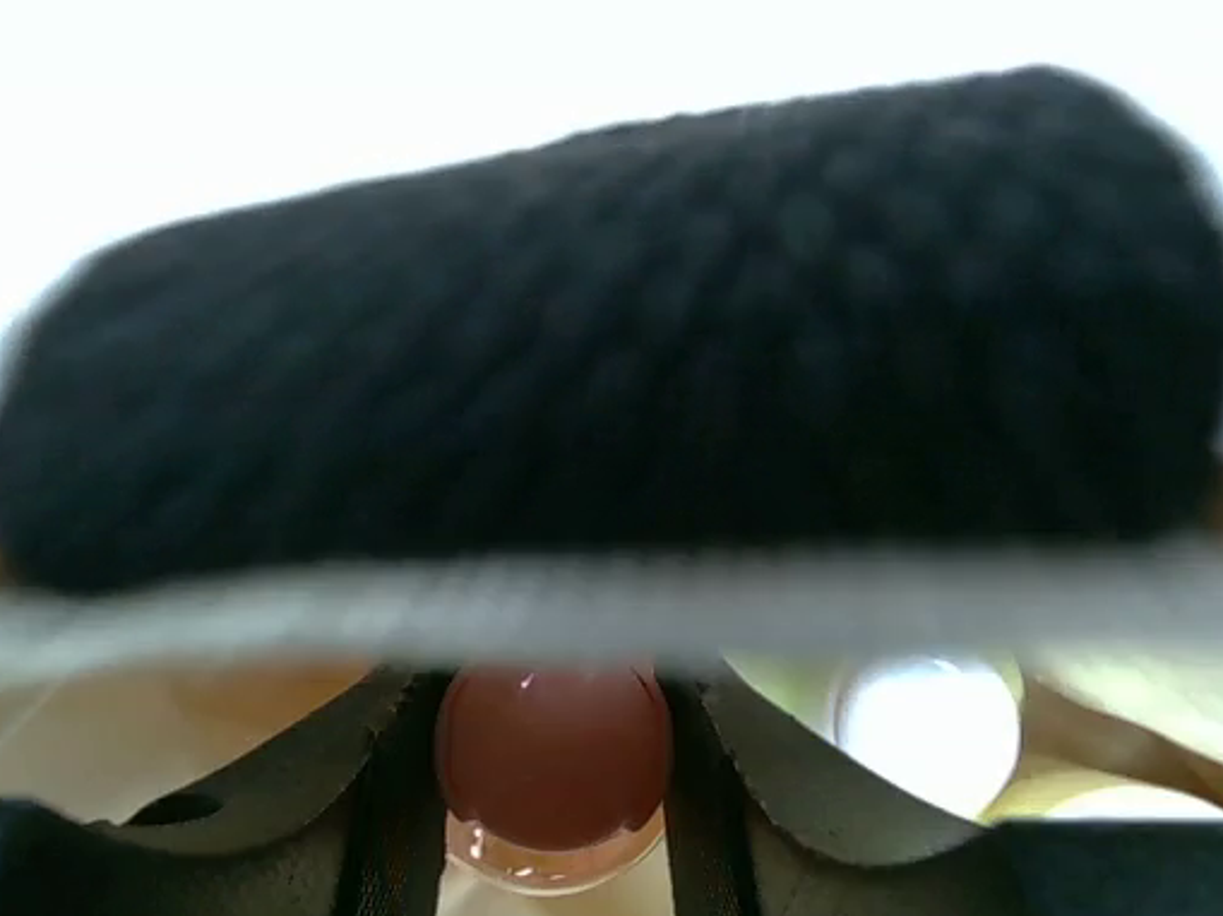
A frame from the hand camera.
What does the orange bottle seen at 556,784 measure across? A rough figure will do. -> About 0.03 meters, judging by the image.
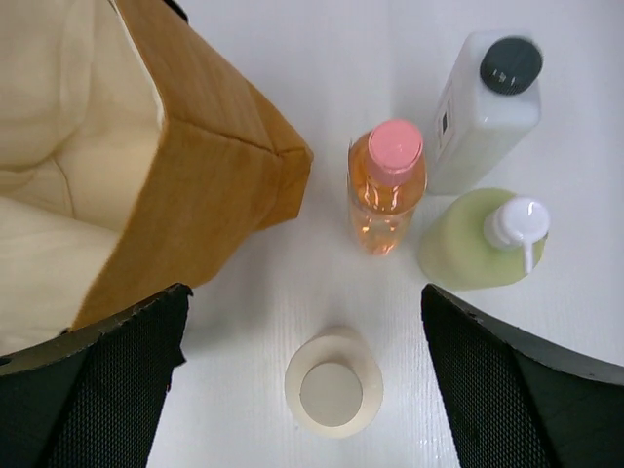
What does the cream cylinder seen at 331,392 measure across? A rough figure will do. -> About 0.06 meters, judging by the image.
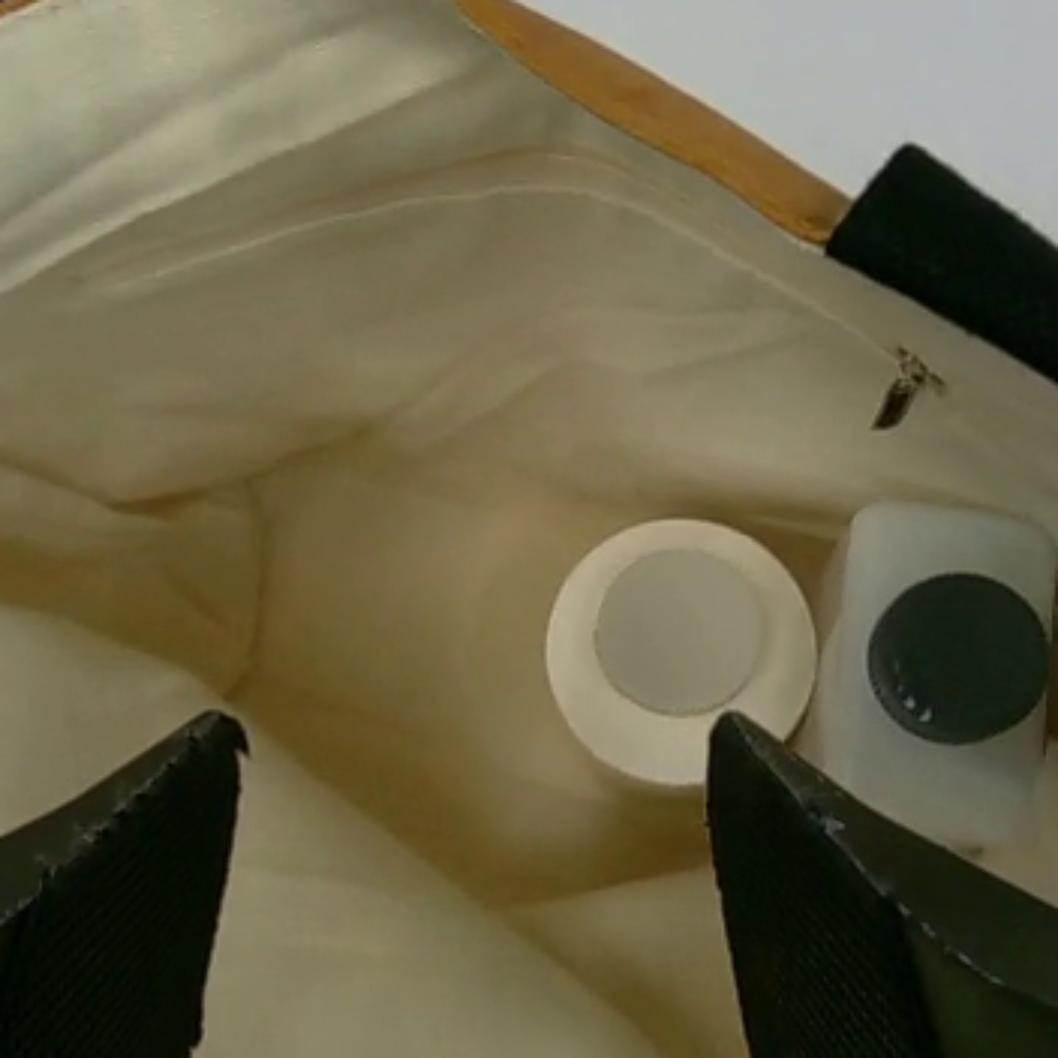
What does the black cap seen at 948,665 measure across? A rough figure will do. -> About 0.04 meters, judging by the image.
